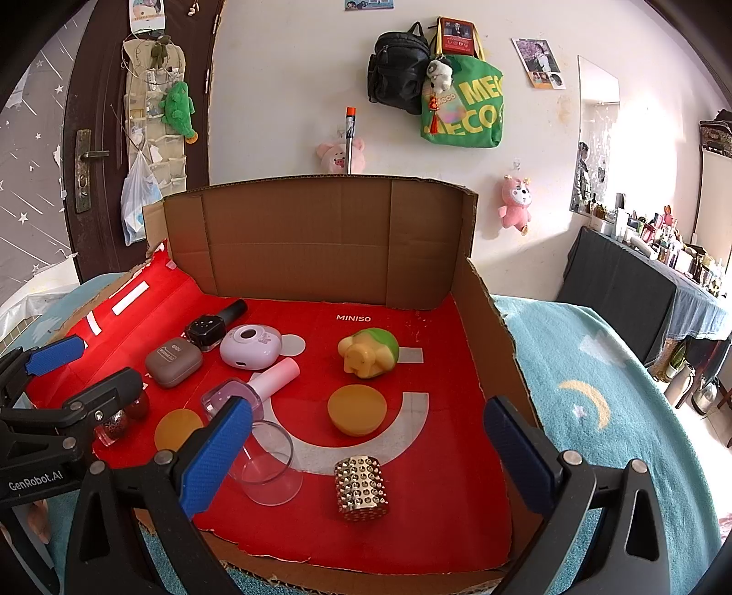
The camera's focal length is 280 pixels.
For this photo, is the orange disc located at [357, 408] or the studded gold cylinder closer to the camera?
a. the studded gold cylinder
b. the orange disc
a.
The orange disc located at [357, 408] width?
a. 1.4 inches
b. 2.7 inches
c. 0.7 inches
a.
